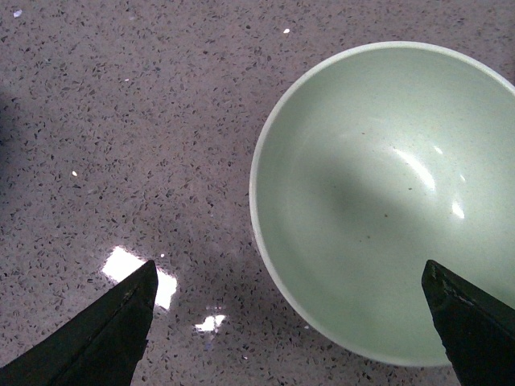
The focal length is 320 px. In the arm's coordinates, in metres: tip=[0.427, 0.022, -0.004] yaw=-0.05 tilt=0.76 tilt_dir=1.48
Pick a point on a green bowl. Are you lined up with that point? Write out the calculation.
Green bowl: pixel (383, 170)
Going straight down, the gripper lands at: (277, 269)
Offset right in the image ≈ 0.064 m
Offset up in the image ≈ 0.054 m
Image right, in the arm's axes = (cos(yaw), sin(yaw)) = (cos(-0.05), sin(-0.05)) = (0.999, -0.050)
Image up, in the arm's axes = (-sin(yaw), cos(yaw)) = (0.050, 0.999)
Move = offset right × image right + offset up × image up = 0.064 × (0.999, -0.050) + 0.054 × (0.050, 0.999) = (0.067, 0.051) m
Goal = tip + move = (0.427, 0.022) + (0.067, 0.051) = (0.494, 0.073) m
Distance to move = √(0.067² + 0.051²) = 0.084 m
Lined up (within 0.02 m)? 0.084 ≥ 0.02, so no
